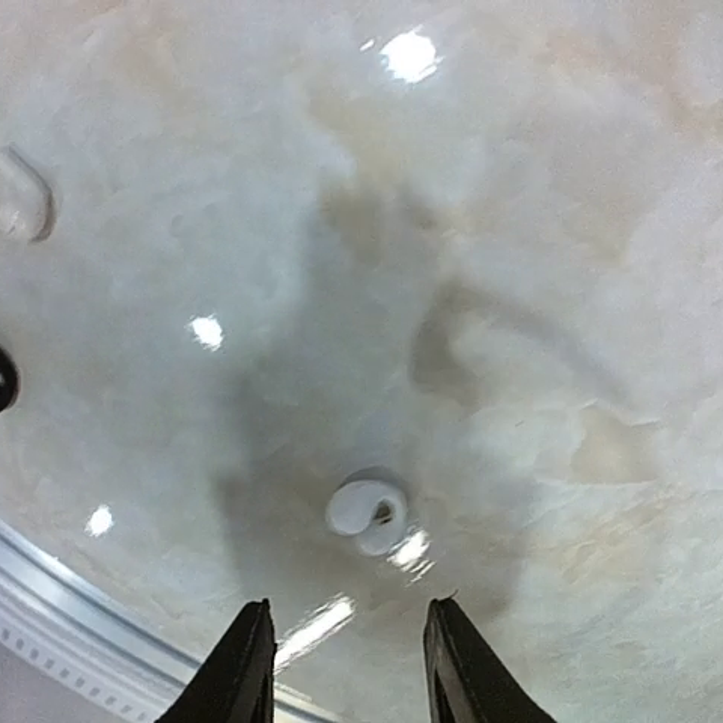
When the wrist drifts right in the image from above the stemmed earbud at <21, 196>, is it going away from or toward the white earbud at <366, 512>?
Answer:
Toward.
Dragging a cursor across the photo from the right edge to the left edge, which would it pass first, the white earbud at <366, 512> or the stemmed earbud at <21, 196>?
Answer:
The white earbud.
